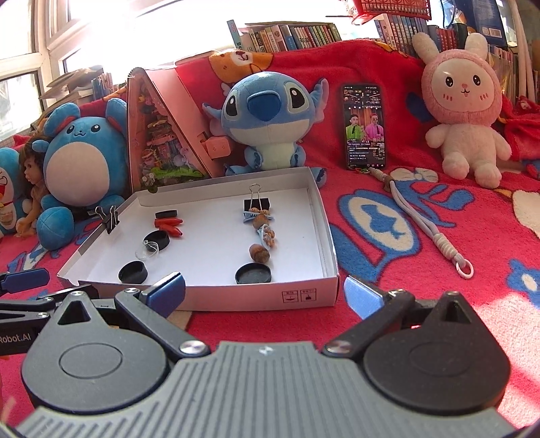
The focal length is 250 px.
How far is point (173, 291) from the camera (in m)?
0.111
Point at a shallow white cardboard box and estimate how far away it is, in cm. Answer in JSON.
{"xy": [216, 241], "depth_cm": 29.1}
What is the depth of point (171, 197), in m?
0.395
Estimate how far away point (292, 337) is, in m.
0.171
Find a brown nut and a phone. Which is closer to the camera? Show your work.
Brown nut: pixel (259, 254), depth ≈ 24.1 cm
Phone: pixel (362, 102), depth ≈ 40.1 cm
Comparison: 24.1 < 40.1
Closer: brown nut
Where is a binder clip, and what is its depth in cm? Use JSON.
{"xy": [109, 219], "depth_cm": 31.6}
